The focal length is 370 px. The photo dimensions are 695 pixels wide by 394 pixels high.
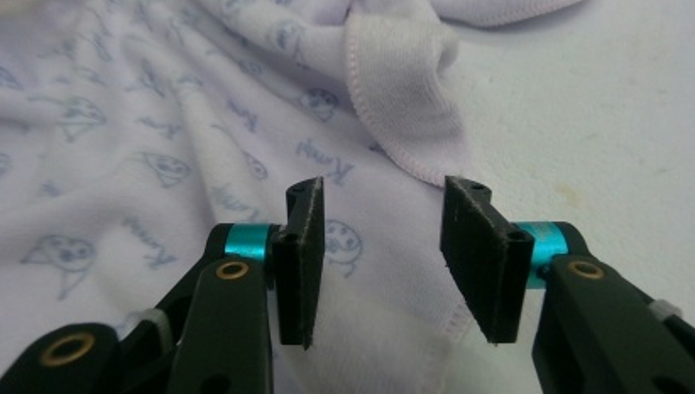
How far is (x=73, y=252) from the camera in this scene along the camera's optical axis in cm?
15.3

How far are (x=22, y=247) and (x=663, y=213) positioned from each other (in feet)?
0.827

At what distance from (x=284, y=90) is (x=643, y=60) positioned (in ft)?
0.572

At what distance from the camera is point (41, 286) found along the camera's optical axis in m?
0.141

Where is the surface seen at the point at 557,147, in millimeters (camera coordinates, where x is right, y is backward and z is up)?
(86, -150, 20)

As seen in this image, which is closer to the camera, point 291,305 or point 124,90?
point 291,305

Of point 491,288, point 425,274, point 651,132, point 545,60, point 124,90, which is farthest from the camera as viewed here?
point 124,90

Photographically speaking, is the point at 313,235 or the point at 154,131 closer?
the point at 313,235

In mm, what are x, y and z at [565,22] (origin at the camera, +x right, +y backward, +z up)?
(117, -196, 94)

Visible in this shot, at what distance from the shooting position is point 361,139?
164 millimetres

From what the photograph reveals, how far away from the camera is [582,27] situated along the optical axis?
192 mm

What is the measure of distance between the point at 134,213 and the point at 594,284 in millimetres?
166

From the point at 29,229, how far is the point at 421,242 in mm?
167

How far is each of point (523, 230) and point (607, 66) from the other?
0.501 ft

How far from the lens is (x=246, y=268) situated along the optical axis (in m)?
0.071

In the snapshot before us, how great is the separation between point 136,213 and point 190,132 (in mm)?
46

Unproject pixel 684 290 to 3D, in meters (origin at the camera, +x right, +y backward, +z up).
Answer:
(0.105, -0.114, -0.029)

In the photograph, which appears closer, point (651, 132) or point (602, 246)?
point (602, 246)

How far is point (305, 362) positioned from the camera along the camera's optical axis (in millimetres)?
95

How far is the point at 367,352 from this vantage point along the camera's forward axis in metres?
0.110

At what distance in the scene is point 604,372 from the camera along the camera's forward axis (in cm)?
4.8

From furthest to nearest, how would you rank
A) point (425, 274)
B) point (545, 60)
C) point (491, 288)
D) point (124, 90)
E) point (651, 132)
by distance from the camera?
point (124, 90)
point (545, 60)
point (651, 132)
point (425, 274)
point (491, 288)

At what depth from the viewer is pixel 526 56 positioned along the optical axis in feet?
0.603
